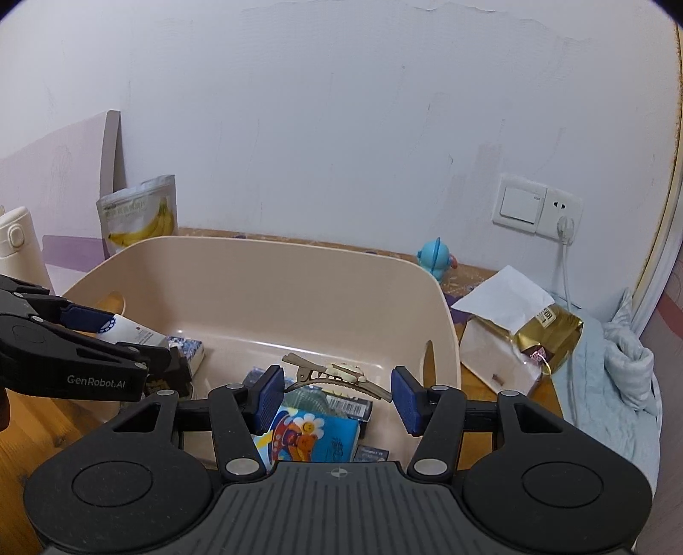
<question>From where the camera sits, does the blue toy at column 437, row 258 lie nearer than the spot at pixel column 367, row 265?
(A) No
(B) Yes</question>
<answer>A</answer>
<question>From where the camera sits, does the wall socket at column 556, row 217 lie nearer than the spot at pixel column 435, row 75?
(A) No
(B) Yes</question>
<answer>A</answer>
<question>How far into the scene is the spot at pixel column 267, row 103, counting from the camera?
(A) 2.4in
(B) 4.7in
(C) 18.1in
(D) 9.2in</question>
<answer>C</answer>
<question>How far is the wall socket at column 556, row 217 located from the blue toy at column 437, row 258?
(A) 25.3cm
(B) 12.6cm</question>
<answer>A</answer>
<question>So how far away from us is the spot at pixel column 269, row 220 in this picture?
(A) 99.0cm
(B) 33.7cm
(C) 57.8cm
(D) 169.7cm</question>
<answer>C</answer>
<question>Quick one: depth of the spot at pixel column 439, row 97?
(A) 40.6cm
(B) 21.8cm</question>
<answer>A</answer>
